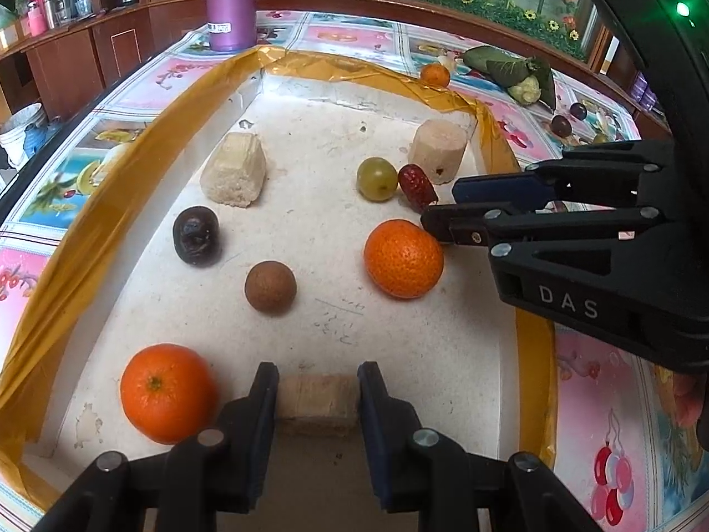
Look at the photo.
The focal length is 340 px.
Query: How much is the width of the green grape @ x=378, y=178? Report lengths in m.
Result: ~0.022 m
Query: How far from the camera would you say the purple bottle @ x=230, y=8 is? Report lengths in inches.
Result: ~11.8 in
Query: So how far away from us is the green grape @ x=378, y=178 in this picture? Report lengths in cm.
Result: ~17.5 cm
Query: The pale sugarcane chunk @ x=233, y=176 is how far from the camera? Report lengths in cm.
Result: ~15.9 cm
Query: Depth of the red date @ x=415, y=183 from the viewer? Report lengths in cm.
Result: ~17.0 cm
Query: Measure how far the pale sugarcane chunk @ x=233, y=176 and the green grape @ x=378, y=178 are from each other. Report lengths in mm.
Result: ~76 mm
